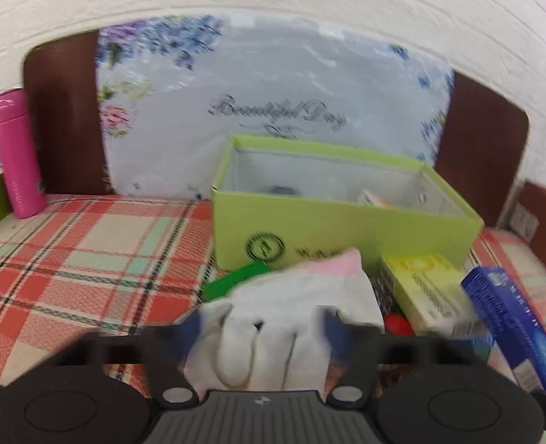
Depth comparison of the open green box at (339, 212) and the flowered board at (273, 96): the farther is the flowered board.
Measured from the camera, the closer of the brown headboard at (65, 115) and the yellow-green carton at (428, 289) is the yellow-green carton.
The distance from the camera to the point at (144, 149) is 360 millimetres.
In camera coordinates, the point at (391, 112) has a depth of 347 millimetres.
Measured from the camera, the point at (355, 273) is 206 millimetres away.
